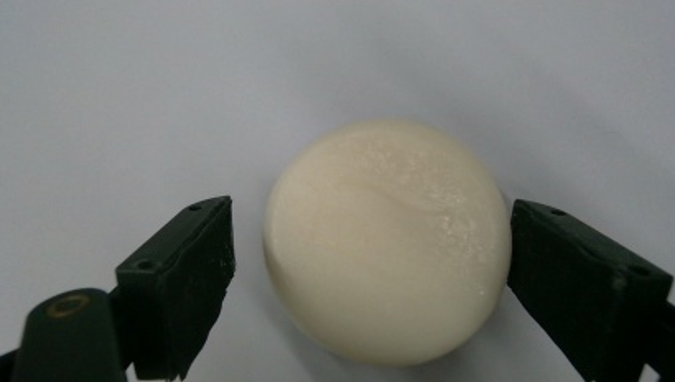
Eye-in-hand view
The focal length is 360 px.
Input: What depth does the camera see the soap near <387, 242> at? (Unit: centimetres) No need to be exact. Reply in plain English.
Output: The camera sees the soap near <387, 242> at a depth of 9 centimetres.
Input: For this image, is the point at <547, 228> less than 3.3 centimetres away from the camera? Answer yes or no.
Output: No
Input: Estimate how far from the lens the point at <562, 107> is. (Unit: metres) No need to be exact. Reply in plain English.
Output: The point at <562, 107> appears at a camera distance of 0.13 metres.
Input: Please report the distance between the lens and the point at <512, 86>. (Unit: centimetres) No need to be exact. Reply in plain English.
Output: From the lens, the point at <512, 86> is about 13 centimetres away.
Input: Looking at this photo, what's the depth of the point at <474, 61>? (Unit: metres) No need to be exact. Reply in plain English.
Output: In this image, the depth of the point at <474, 61> is roughly 0.13 metres.
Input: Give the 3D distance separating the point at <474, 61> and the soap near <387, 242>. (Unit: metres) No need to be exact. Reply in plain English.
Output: The estimated distance from the soap near <387, 242> to the point at <474, 61> is 0.08 metres.
